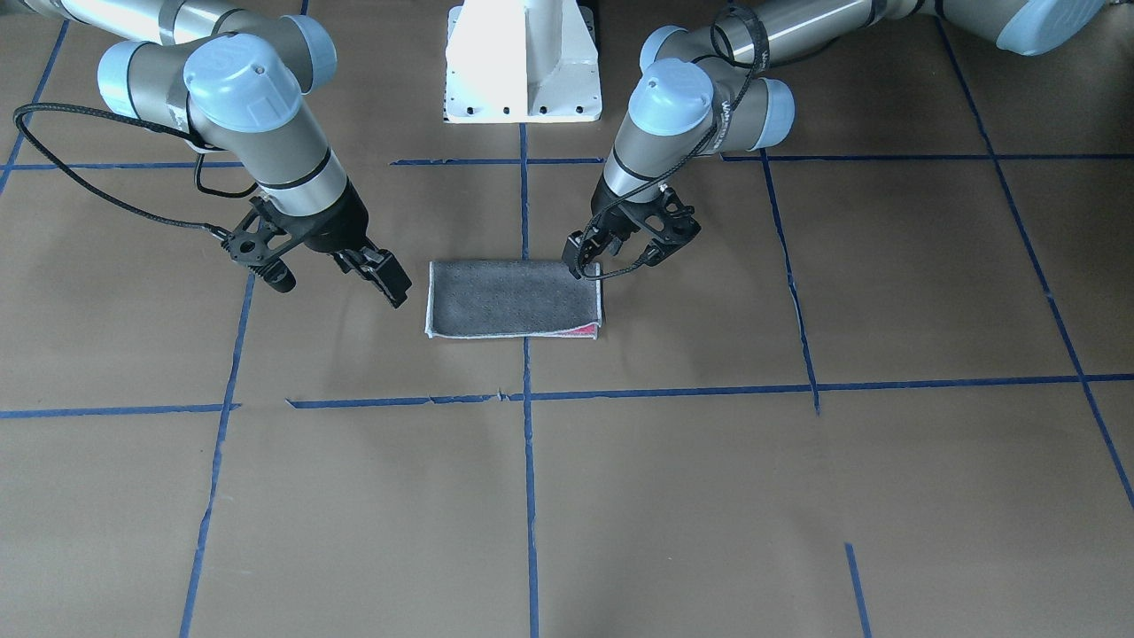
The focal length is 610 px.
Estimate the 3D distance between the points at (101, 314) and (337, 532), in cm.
46.6
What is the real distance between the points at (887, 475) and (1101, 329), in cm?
44.1
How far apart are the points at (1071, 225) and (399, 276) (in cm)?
105.9
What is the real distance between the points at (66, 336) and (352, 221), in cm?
53.3
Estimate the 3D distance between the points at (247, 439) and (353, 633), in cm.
28.0
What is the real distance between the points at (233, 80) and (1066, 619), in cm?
106.4
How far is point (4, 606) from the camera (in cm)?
70.2
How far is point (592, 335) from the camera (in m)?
0.875
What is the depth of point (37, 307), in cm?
85.1
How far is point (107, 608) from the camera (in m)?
0.710
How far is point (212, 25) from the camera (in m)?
0.622
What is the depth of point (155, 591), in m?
0.721
